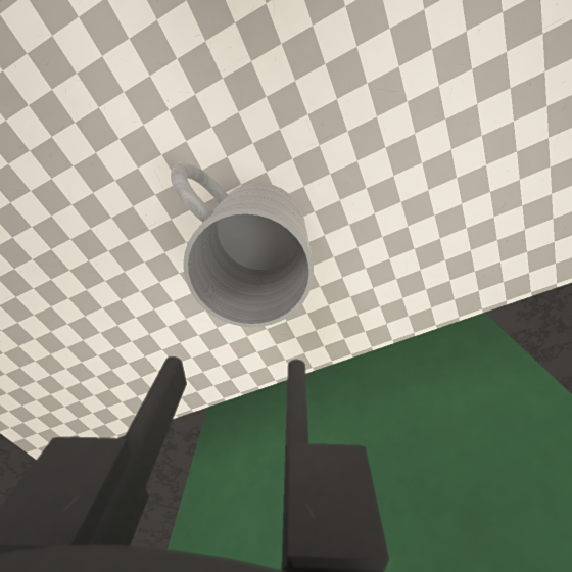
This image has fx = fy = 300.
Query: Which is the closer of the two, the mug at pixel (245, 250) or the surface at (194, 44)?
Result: The surface at (194, 44)
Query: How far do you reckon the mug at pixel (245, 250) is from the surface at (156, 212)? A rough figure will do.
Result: 84 mm
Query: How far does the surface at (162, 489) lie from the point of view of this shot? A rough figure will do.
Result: 1963 mm
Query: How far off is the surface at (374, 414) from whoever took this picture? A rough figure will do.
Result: 629 mm
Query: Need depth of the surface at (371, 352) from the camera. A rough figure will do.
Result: 776 mm
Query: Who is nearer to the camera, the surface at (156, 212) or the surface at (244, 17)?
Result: The surface at (244, 17)
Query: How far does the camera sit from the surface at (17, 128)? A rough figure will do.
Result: 236 mm
